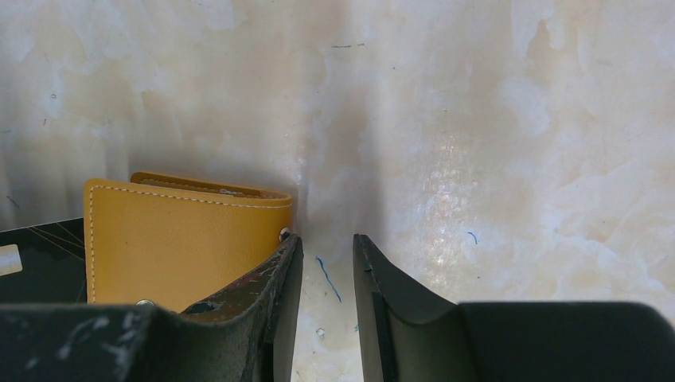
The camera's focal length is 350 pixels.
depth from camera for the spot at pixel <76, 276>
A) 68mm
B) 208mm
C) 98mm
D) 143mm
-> D
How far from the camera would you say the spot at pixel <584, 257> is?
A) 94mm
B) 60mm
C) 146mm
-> C
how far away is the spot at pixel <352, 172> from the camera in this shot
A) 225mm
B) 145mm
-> B
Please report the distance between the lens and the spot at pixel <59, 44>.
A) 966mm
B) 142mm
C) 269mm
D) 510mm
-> B
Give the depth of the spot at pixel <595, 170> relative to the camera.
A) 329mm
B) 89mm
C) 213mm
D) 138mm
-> D
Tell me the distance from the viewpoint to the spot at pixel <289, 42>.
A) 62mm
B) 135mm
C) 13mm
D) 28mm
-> B
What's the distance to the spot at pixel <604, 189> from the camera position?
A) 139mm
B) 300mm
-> A
